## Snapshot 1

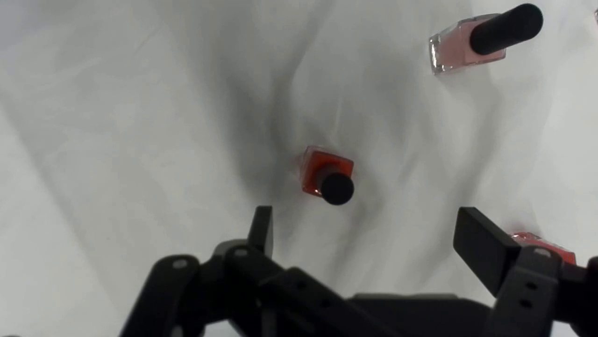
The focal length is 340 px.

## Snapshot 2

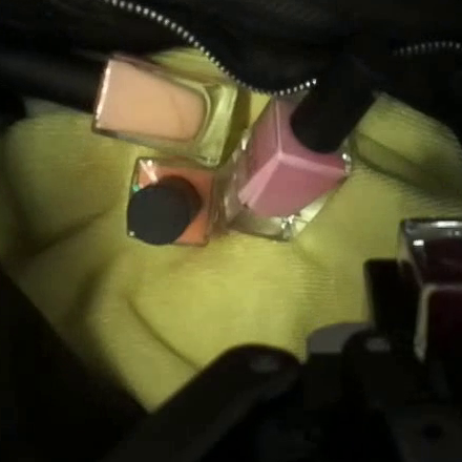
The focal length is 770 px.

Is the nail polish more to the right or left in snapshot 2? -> Left
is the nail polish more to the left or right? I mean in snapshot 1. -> Right
